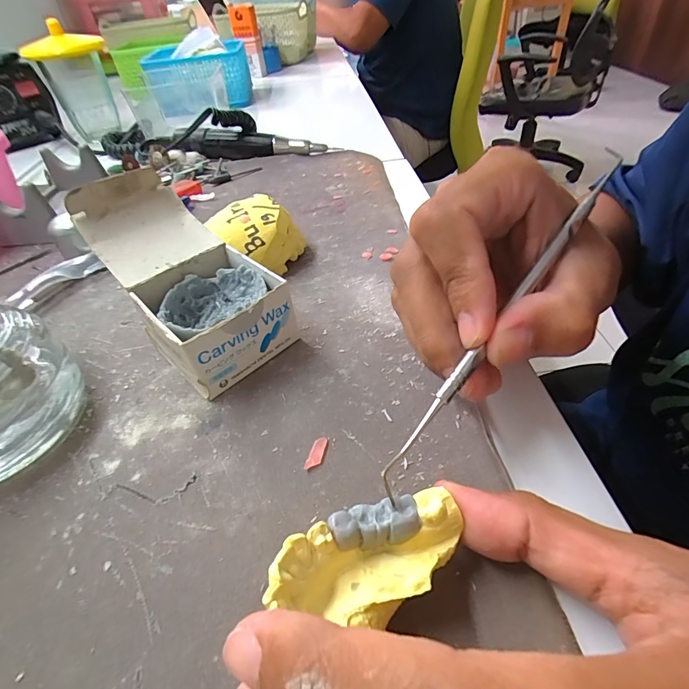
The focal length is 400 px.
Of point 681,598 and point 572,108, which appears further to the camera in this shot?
point 572,108

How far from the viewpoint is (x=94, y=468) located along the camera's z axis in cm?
15.9

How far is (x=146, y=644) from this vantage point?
0.381 feet

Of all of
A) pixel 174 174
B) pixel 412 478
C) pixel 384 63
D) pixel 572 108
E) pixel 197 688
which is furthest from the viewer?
pixel 572 108

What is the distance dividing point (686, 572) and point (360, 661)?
82 millimetres

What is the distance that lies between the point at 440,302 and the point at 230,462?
0.099 m

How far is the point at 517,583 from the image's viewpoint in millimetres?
119

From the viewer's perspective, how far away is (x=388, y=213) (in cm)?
29.5

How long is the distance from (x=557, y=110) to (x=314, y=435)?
7.020ft

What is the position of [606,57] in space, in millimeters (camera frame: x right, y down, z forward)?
(1092, -1195, 1681)

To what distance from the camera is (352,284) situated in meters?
0.236

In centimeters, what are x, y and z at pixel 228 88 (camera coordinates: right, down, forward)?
(-15.6, -34.4, 54.3)

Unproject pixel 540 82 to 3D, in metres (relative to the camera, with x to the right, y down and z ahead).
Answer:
(0.913, -1.220, 1.879)

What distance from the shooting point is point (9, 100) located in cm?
47.3

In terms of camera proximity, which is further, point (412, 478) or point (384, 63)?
point (384, 63)

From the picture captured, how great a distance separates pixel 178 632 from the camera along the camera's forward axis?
0.386ft

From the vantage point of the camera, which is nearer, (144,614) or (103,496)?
(144,614)

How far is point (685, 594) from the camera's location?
0.281ft

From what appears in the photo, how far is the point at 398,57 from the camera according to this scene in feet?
3.830

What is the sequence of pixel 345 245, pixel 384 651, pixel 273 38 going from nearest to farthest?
pixel 384 651, pixel 345 245, pixel 273 38

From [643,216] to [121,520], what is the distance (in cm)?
36.2

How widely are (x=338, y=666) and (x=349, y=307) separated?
0.565ft

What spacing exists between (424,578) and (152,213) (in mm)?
207
